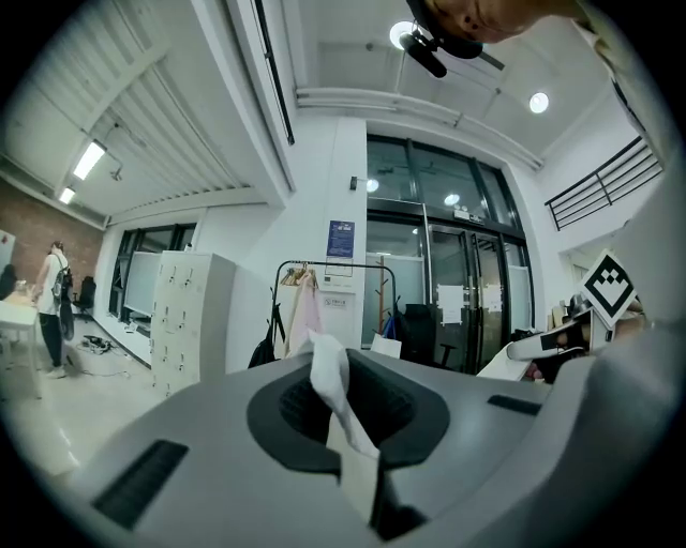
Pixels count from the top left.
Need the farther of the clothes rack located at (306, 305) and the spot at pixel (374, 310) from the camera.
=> The spot at pixel (374, 310)
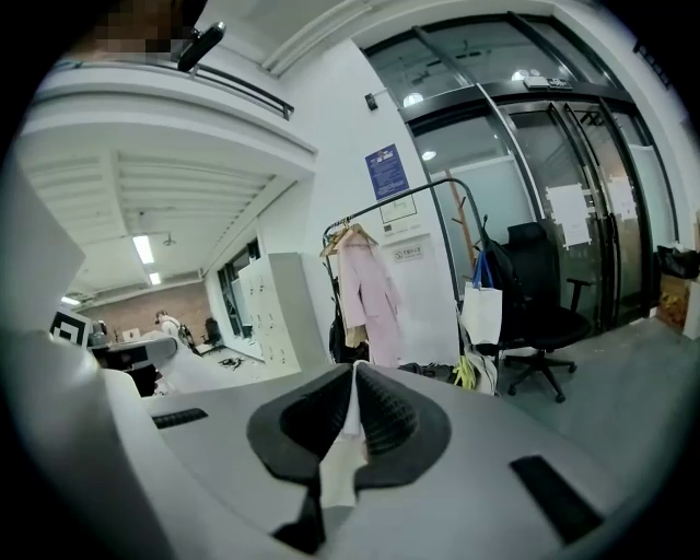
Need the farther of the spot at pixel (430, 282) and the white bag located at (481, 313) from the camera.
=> The spot at pixel (430, 282)
